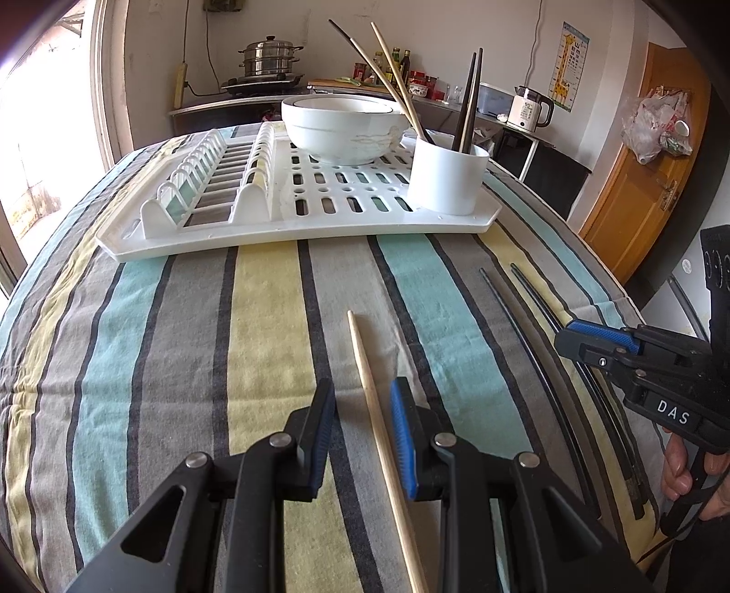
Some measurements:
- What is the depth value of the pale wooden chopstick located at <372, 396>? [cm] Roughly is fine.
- 13 cm or so.
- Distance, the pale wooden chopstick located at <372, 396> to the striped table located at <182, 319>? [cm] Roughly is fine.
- Just about 12 cm.
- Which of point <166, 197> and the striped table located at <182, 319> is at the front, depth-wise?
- Looks like the striped table located at <182, 319>.
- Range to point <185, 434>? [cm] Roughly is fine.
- Looks like 10 cm.
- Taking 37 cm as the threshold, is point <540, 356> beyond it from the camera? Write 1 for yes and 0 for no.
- 0
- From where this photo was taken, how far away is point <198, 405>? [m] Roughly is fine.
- Looks like 0.11 m.
